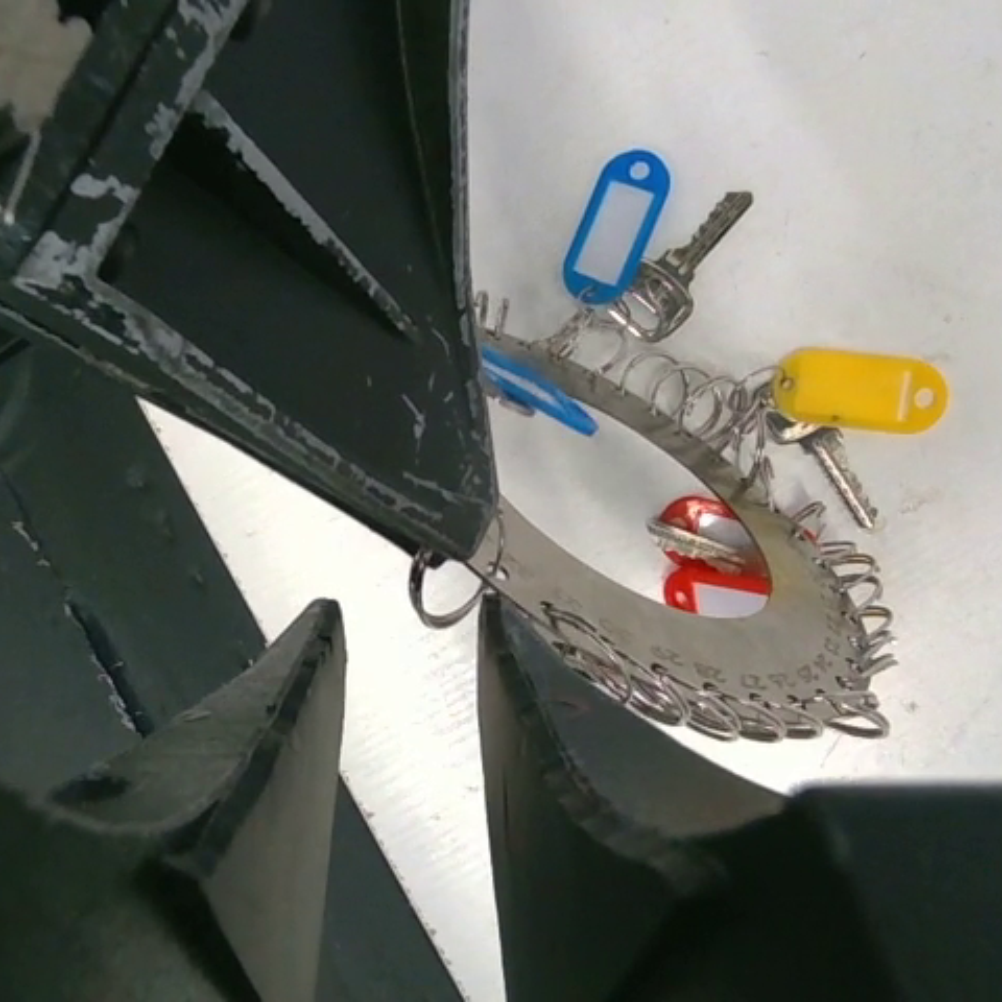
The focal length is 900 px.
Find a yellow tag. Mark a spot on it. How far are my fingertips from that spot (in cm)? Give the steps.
Where the fingertips would meet: pixel (409, 617), depth ≈ 14.9 cm
Yellow tag: pixel (861, 389), depth ≈ 26.2 cm
Ahead = object depth − fingertip depth = 26.2 − 14.9 = 11.3 cm
Right of the fingertips ≈ 13.1 cm
Down from the fingertips ≈ -5.3 cm
Distance = √(ahead² + right² + down²) = √(11.3² + 13.1² + (-5.3)²) = 18.1 cm
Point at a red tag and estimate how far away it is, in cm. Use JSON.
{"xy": [685, 518], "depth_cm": 27.9}
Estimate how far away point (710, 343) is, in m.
0.276
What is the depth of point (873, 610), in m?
0.268
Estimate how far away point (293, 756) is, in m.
0.086
